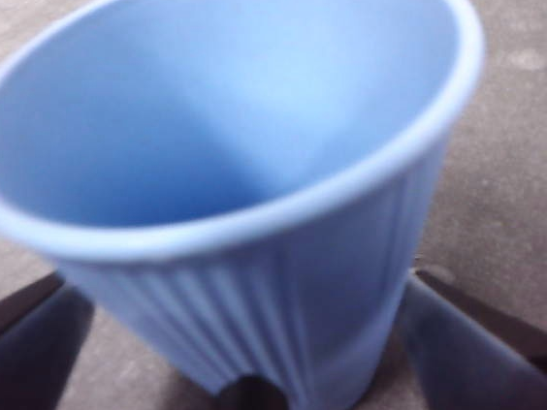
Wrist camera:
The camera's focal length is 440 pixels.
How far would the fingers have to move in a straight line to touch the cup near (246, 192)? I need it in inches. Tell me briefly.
The fingertips are 0.9 inches from the cup near (246, 192).
